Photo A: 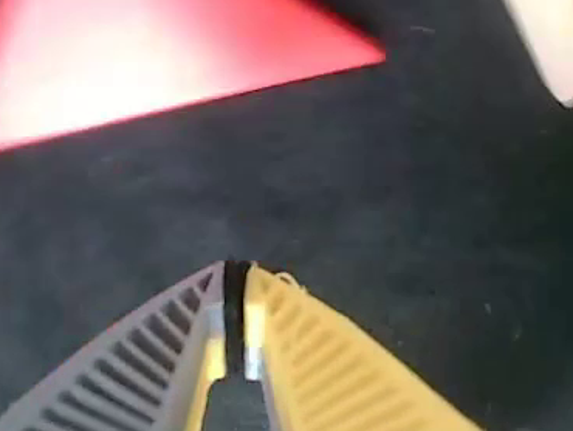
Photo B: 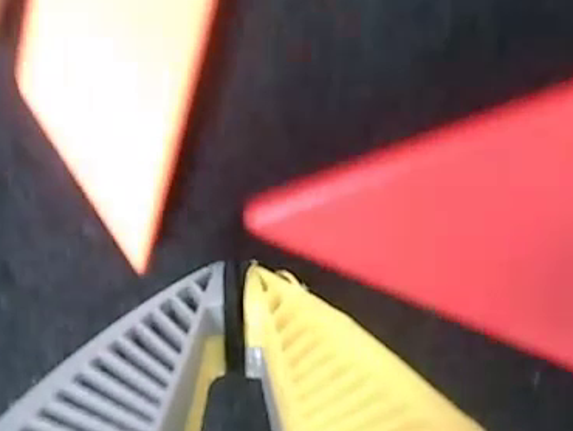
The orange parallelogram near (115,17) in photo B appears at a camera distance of 0.10 meters.
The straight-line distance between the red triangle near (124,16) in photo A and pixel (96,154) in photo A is 0.04 meters.
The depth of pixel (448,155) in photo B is 0.12 meters.
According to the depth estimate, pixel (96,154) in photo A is 0.17 meters from the camera.
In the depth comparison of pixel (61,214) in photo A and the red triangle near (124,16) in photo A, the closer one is the red triangle near (124,16) in photo A.
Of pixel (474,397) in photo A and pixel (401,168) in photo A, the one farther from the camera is pixel (474,397) in photo A.
